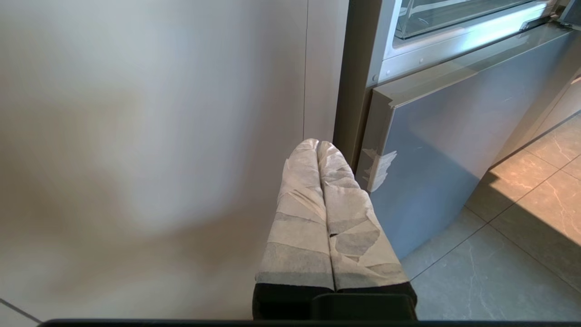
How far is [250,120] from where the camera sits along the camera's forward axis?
400 millimetres

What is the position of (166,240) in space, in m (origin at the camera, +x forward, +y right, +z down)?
(0.450, -0.186, 0.115)

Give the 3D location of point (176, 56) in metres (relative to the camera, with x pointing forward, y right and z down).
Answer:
(0.296, -0.112, -0.107)

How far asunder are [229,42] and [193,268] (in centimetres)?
39.7

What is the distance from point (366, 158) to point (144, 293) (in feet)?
1.454

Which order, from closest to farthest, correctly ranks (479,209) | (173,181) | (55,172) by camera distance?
(55,172)
(173,181)
(479,209)

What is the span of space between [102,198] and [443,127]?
0.564 m

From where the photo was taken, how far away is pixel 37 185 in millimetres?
298

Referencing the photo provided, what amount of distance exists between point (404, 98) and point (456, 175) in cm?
48.0

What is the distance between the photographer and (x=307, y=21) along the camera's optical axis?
14.02 inches

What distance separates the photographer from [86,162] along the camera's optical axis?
311 millimetres

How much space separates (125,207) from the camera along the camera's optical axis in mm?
372

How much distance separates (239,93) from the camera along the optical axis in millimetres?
364

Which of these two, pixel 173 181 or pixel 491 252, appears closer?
pixel 173 181

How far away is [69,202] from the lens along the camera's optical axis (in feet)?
1.074

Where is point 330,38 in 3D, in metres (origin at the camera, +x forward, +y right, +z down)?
(0.394, 0.053, -0.165)

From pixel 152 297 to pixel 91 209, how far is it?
0.253 meters

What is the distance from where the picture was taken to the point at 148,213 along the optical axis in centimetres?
39.9

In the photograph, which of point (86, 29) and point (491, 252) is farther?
point (491, 252)

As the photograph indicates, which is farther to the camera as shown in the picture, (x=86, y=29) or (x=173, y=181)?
(x=173, y=181)

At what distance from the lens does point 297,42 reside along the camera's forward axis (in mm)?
366

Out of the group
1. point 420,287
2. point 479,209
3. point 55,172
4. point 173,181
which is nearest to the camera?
point 55,172

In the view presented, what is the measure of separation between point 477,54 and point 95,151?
64.2 centimetres
